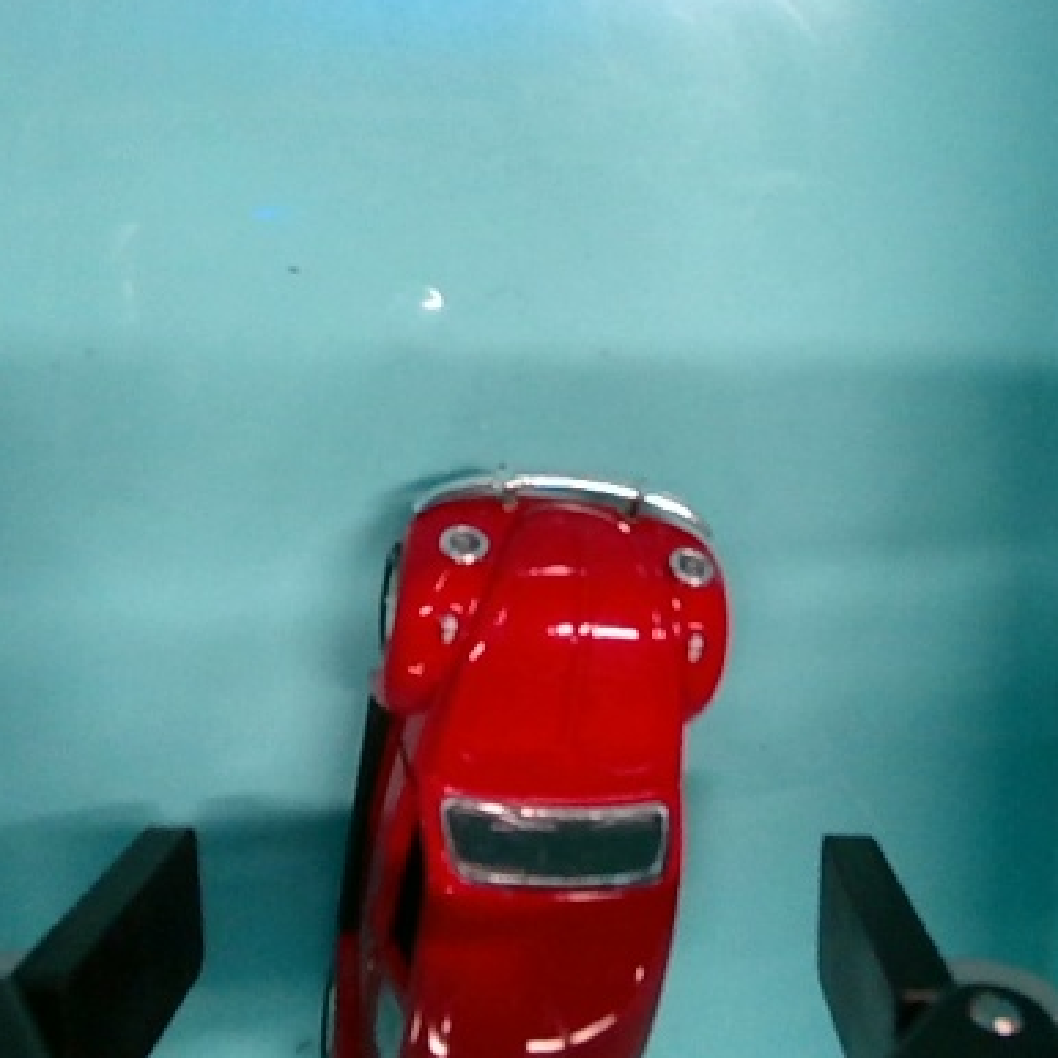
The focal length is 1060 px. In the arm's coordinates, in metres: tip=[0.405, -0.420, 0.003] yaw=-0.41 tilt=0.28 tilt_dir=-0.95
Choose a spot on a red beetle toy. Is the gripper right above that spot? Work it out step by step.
Red beetle toy: at (541, 798)
Going straight down, the gripper lands at: (517, 859)
Gap right in the picture ≈ -0.002 m
Gap up in the picture ≈ 0.027 m
Picture right, in the arm's axes = (cos(yaw), sin(yaw)) = (cos(-0.41), sin(-0.41)) = (0.917, -0.399)
Picture up, in the arm's axes = (-sin(yaw), cos(yaw)) = (0.399, 0.917)
Move = gap right * picture right + gap up * picture up = -0.002 * (0.917, -0.399) + 0.027 * (0.399, 0.917) = (0.009, 0.026) m
New position = tip + move = (0.405, -0.420) + (0.009, 0.026) = (0.414, -0.394) m
Distance to move = sqrt(0.009^2 + 0.026^2) = 0.028 m
Lined up (within 0.02 m)? 0.028 >= 0.02, so no
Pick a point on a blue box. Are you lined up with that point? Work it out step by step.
Blue box: at (34, 223)
Going straight down, the gripper lands at: (517, 859)
Gap right in the picture ≈ -0.057 m
Gap up in the picture ≈ 0.096 m
Picture right, in the arm's axes = (cos(yaw), sin(yaw)) = (cos(-0.41), sin(-0.41)) = (0.917, -0.399)
Picture up, in the arm's axes = (-sin(yaw), cos(yaw)) = (0.399, 0.917)
Move = gap right * picture right + gap up * picture up = -0.057 * (0.917, -0.399) + 0.096 * (0.399, 0.917) = (-0.014, 0.111) m
New position = tip + move = (0.405, -0.420) + (-0.014, 0.111) = (0.391, -0.309) m
Distance to move = sqrt((-0.014)^2 + 0.111^2) = 0.112 m
Lined up (within 0.02 m)? 0.112 >= 0.02, so no
